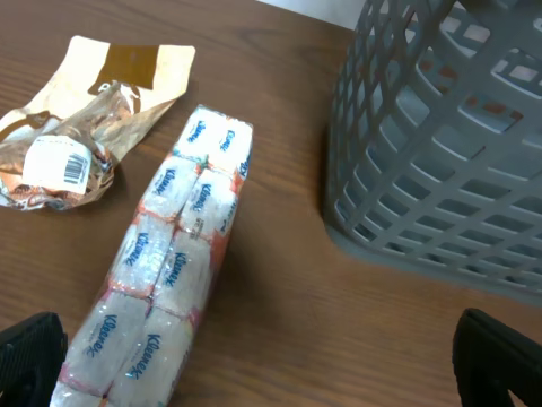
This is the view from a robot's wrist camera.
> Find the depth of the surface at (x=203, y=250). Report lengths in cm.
The depth is 23.3 centimetres.
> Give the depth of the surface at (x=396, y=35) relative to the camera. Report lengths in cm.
Close to 22.6 centimetres.
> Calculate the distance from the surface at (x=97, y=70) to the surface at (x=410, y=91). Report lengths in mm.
My estimate is 312 millimetres.
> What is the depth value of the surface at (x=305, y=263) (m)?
Approximately 0.327 metres.
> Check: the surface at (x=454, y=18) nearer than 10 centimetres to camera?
no
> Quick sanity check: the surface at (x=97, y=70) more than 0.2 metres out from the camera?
yes
